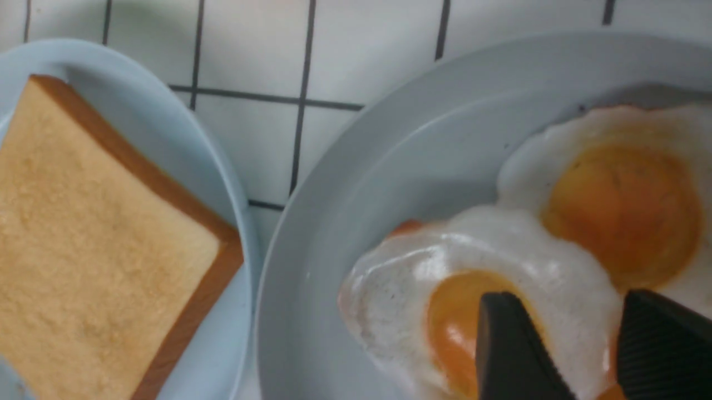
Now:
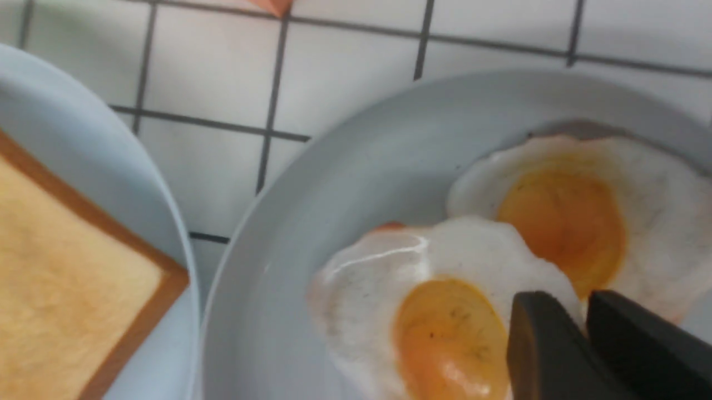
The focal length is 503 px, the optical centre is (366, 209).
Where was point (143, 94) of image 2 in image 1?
[197, 73]
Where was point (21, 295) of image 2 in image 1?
[114, 261]
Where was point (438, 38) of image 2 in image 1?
out of view
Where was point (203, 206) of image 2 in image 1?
[254, 178]
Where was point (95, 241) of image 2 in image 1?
[163, 214]
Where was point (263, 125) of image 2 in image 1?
[298, 95]
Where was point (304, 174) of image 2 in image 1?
[336, 143]
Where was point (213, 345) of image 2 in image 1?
[263, 308]
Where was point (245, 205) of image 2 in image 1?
[289, 176]
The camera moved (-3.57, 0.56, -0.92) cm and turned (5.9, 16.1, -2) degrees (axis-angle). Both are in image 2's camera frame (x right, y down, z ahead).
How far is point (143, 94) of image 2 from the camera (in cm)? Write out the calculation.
Same point in image 1: (197, 73)
Lens distortion: small
With the camera's turn undone = (197, 73) rotated by (-5.9, -16.1, 2) degrees = (30, 103)
Shift in x = 30 - 143 = -113 px
Pixels from centre = 30 - 366 = -336 px
Depth = (focal length * move right - pixels from centre * move ahead) / shift = (503 * (-3.57) - (-336) * (-0.92)) / (-113) = (-1795.71 - 309.12) / (-113) = -2104.83 / (-113) = 18.6 cm
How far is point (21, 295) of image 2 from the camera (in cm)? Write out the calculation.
Same point in image 1: (114, 261)
Lens distortion: small
With the camera's turn undone = (114, 261) rotated by (-5.9, -16.1, 2) degrees = (-109, 318)
Shift in x = -109 - 21 = -130 px
Pixels from centre = -109 - 366 = -475 px
Depth = (focal length * move right - pixels from centre * move ahead) / shift = (503 * (-3.57) - (-475) * (-0.92)) / (-130) = (-1795.71 - 437) / (-130) = -2232.71 / (-130) = 17.2 cm
